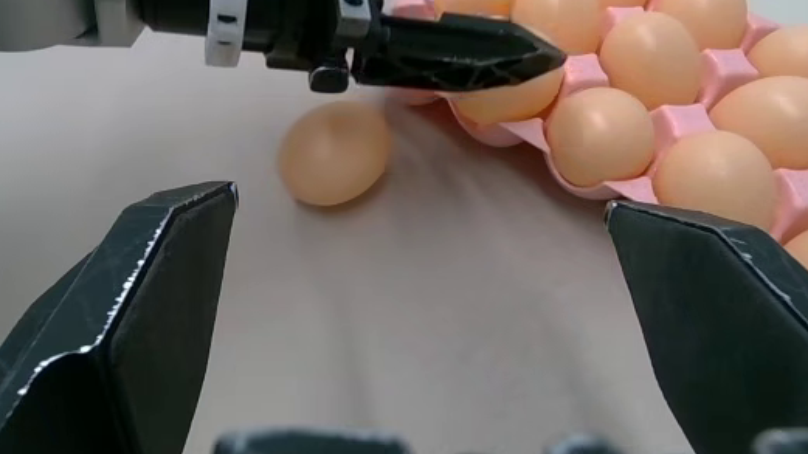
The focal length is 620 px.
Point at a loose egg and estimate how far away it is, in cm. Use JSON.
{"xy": [335, 152], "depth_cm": 24.2}
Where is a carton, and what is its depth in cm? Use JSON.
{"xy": [785, 188], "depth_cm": 22.9}
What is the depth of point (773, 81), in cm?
24.3
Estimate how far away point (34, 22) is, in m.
0.176
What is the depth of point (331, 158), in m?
0.242
